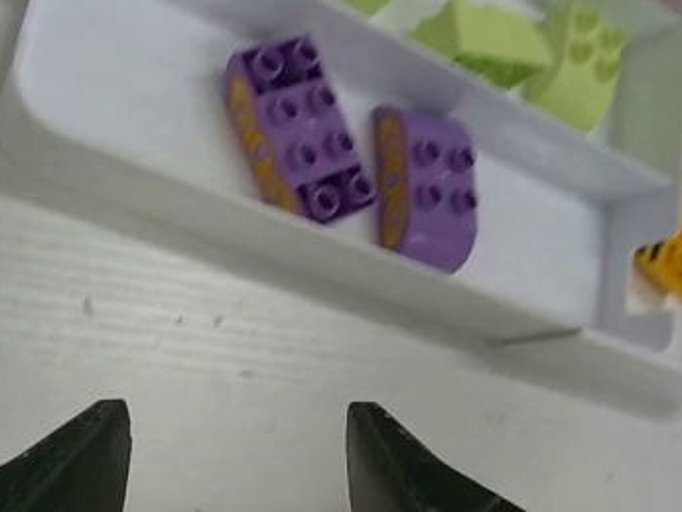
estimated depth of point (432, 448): 29.0 centimeters.
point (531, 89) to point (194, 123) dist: 15.7 centimeters.
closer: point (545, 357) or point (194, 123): Point (194, 123).
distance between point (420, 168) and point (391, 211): 1.8 centimeters.
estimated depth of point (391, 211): 28.4 centimeters.
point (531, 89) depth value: 34.5 centimeters.
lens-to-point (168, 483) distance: 23.1 centimeters.
